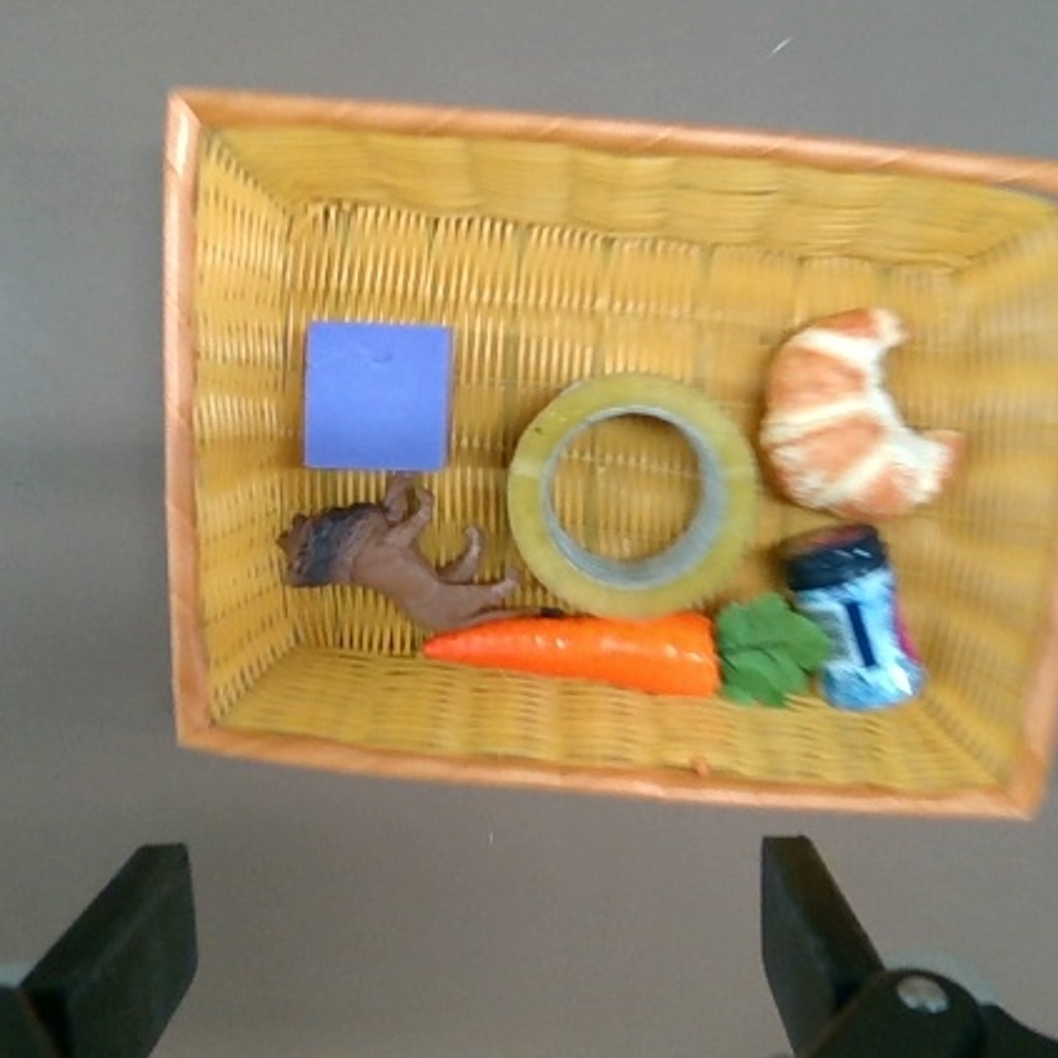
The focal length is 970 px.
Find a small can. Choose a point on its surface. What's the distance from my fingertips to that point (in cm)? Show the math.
Where the fingertips would meet: pixel (480, 854), depth ≈ 16.4 cm
Small can: pixel (861, 626), depth ≈ 43.9 cm
Forward = object depth − fingertip depth = 43.9 − 16.4 = 27.5 cm
Right of the fingertips ≈ 15.5 cm
Down from the fingertips ≈ -0.3 cm
Distance = √(forward² + right² + down²) = √(27.5² + 15.5² + (-0.3)²) = 31.6 cm
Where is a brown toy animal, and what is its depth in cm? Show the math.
Position in the image: (381, 559)
Edges: (385, 600), (423, 491)
Apparent span = √((423 − 385)² + (600 − 491)²) = 115 px
True span ≈ 5.5 cm
Depth = focal length × true span / apparent span = 970 × 5.5 / 115 = 46.4 cm
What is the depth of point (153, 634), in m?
0.490
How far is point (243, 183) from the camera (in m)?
0.420
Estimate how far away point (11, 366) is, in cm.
47.3
